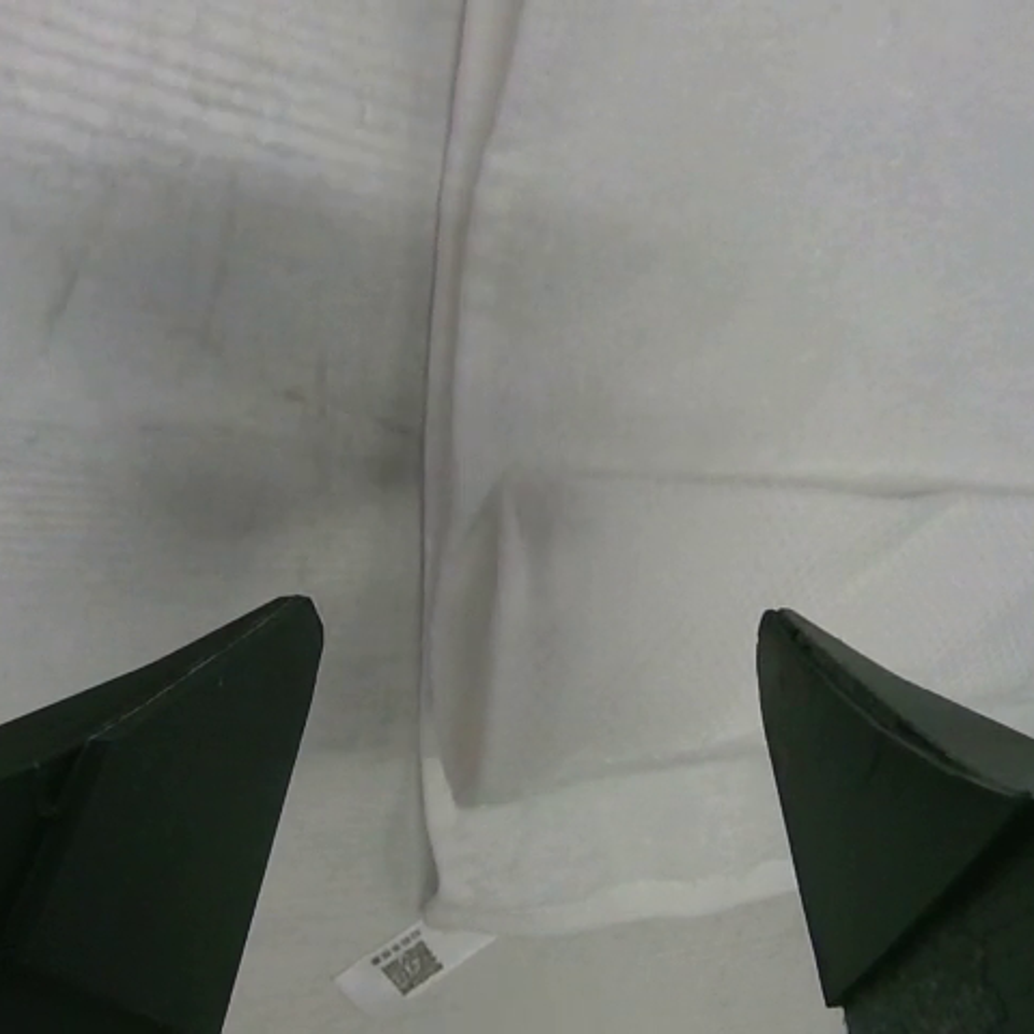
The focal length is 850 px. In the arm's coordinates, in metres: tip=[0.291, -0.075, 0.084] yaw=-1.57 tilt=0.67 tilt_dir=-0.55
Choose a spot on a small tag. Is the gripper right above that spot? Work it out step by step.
Small tag: at (421, 957)
Going straight down, the gripper lands at: (437, 511)
Offset right in the image ≈ -0.010 m
Offset up in the image ≈ -0.145 m
Image right, in the arm's axes = (cos(yaw), sin(yaw)) = (cos(-1.57), sin(-1.57)) = (0.001, -1.000)
Image up, in the arm's axes = (-sin(yaw), cos(yaw)) = (1.000, 0.001)
Move = offset right × image right + offset up × image up = -0.010 × (0.001, -1.000) + (-0.145) × (1.000, 0.001) = (-0.145, 0.010) m
Target = tip + move = (0.291, -0.075) + (-0.145, 0.010) = (0.146, -0.065) m
Distance to move = √((-0.145)² + 0.010²) = 0.145 m
Lined up (within 0.02 m)? 0.145 ≥ 0.02, so no
